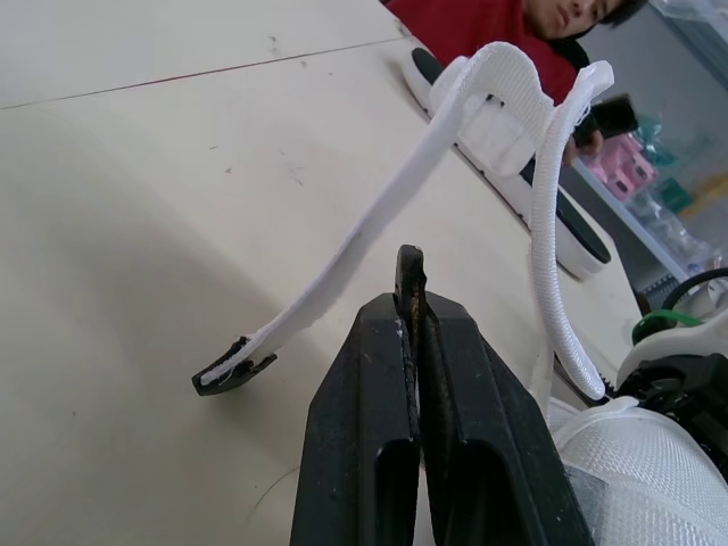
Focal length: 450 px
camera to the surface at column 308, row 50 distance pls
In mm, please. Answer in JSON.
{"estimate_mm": 295}

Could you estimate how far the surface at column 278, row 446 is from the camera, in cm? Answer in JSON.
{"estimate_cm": 11.2}

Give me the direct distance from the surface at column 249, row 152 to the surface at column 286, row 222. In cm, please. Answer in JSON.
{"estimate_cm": 3.6}

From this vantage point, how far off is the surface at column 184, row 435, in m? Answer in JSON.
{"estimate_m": 0.099}

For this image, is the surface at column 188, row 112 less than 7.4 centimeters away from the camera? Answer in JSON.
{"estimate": false}

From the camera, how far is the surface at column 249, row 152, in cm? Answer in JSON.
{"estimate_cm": 18.1}

